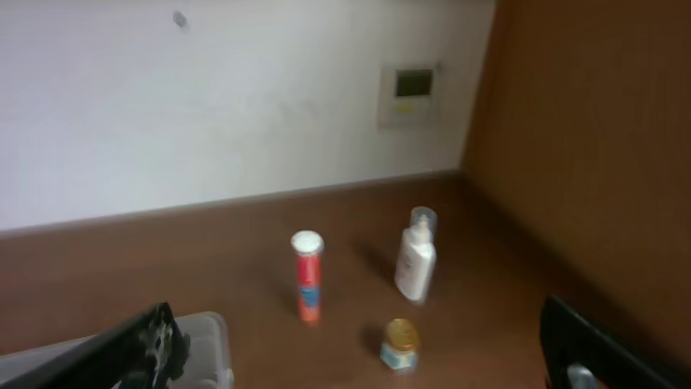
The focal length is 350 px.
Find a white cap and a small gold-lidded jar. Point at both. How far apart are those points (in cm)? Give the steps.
White cap: at (308, 242), depth ≈ 40.7 cm
Small gold-lidded jar: at (402, 339), depth ≈ 40.5 cm
Difference in the image plane ≈ 15.7 cm
Depth difference = 40.7 - 40.5 = 0.2 cm
Distance = √(difference in the image plane² + depth difference²) = √(15.7² + 0.2²) = 15.7 cm
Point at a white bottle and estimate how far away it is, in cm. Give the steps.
Position in the image: (416, 255)
Edge pixels: (398, 255), (434, 262)
Span in the image = √((434 - 398)² + (262 - 255)²) = 37 px
Real span ≈ 5.0 cm
Distance from the camera = focal length · real span / span in the image = 350 · 5.0 / 37 = 47.3 cm
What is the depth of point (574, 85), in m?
0.541
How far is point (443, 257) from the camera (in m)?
0.589
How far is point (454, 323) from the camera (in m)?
0.485
